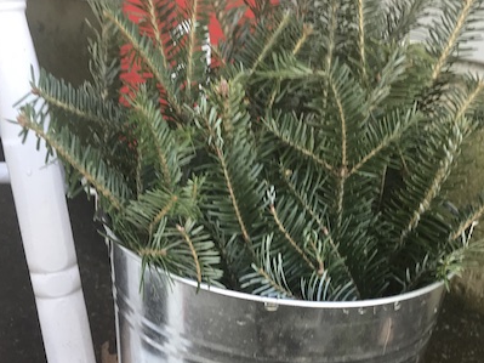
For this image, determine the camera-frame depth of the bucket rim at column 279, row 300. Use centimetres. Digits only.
85.2

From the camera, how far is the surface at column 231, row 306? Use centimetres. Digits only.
86.6

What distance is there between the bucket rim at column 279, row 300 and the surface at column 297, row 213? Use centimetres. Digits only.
7.9

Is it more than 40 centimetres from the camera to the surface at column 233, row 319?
yes

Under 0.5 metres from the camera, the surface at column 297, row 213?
no

